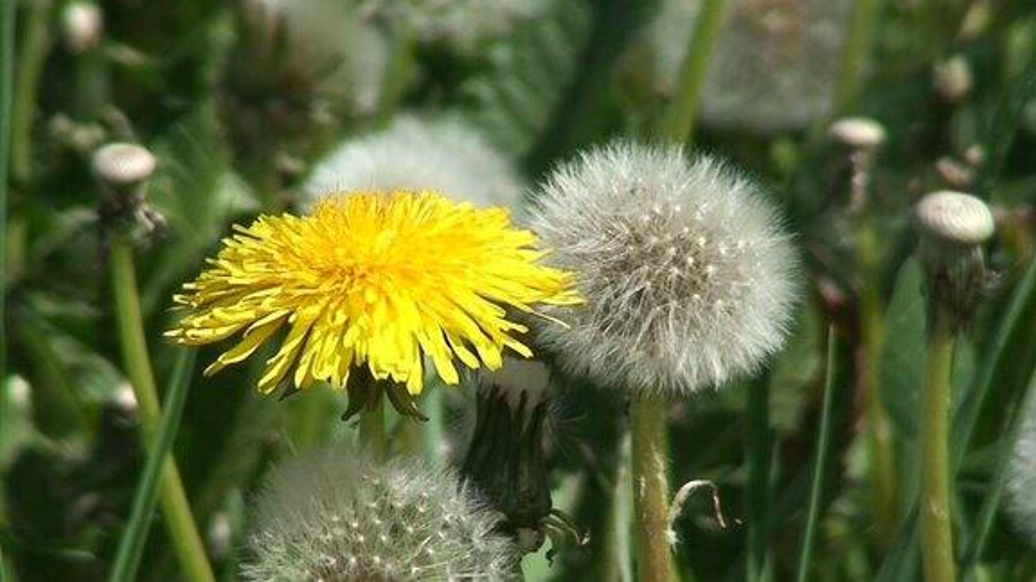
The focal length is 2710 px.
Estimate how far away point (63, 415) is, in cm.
45.4
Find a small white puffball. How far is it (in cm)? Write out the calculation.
Location: (664, 270)
Edge pixels: (554, 171), (763, 360)
Size in pixels = √((763 − 554)² + (360 − 171)²) = 282 px
Actual size ≈ 3.5 cm
Distance from the camera = focal length × actual size / size in pixels = 2710 × 3.5 / 282 = 33.6 cm
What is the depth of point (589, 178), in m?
0.34
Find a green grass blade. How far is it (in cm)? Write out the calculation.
Location: (995, 361)
Edge pixels: (952, 462), (1035, 259)
Size in pixels = √((1035 − 952)² + (462 − 259)²) = 219 px
Actual size ≈ 2.8 cm
Distance from the camera = focal length × actual size / size in pixels = 2710 × 2.8 / 219 = 34.6 cm
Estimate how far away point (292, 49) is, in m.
0.50
